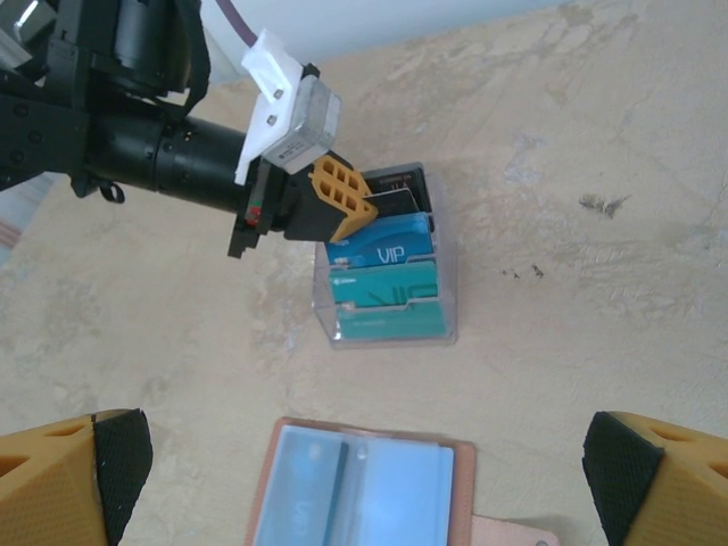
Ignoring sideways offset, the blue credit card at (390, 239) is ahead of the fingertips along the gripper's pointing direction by 24.7 centimeters.
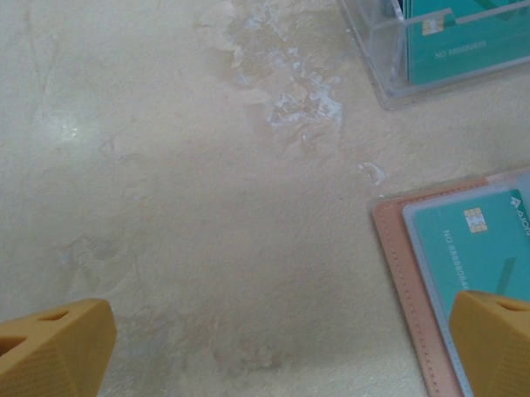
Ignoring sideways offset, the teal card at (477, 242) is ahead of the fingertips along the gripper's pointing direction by 6.1 centimeters.
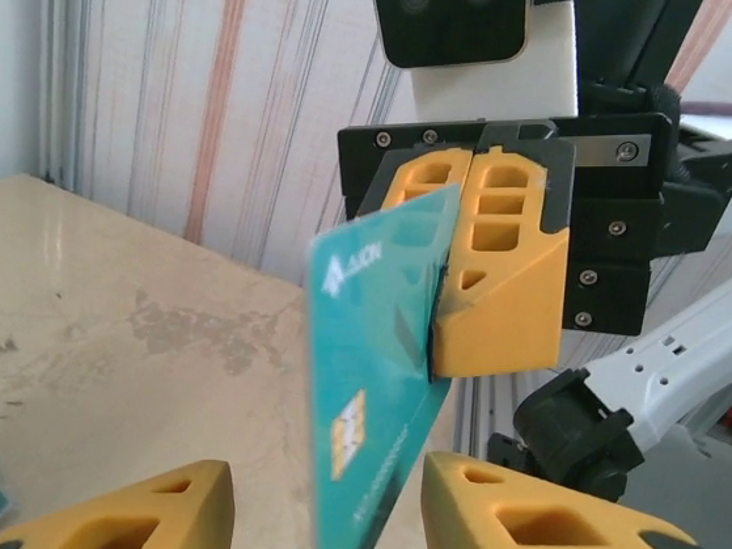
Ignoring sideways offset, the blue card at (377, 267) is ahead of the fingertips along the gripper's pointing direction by 0.7 centimeters.
